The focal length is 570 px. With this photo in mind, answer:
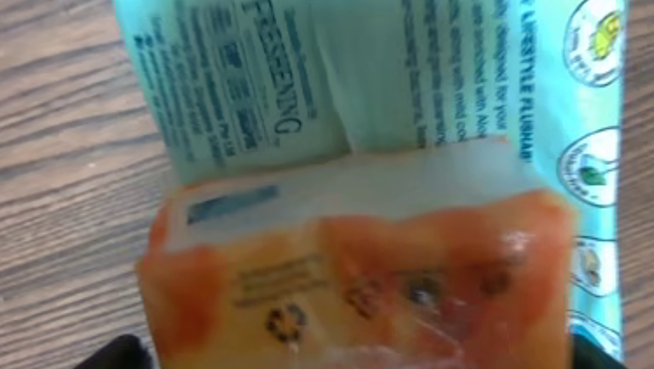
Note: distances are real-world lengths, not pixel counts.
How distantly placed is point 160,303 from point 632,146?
19.2cm

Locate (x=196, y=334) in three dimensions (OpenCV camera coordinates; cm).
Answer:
(-1.6, 1.9, 7.2)

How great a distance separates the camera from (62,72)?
0.18m

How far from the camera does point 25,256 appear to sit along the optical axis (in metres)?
0.20

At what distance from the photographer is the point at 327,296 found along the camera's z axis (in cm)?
7.0

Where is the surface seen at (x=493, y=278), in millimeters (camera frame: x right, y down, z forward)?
(20, 11, 68)

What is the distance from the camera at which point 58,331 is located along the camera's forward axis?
21.3cm

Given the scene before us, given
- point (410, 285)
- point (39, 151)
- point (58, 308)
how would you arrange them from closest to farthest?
1. point (410, 285)
2. point (39, 151)
3. point (58, 308)

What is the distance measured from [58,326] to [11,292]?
0.067 ft

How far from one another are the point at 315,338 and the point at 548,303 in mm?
29

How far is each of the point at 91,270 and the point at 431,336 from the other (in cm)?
16.7

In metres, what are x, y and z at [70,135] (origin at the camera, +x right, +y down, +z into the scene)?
(-0.084, -0.016, 0.189)

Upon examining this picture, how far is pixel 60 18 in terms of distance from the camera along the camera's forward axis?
0.577 ft

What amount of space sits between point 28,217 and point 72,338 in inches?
1.95

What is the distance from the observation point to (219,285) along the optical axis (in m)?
0.07

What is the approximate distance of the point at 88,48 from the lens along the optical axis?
18.0 centimetres

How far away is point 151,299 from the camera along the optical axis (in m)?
0.07

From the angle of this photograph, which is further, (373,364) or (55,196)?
(55,196)

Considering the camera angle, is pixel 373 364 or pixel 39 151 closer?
pixel 373 364

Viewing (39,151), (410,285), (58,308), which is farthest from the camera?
(58,308)

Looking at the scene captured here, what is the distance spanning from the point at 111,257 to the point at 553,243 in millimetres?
174

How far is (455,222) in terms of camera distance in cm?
6.8

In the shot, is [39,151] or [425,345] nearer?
[425,345]
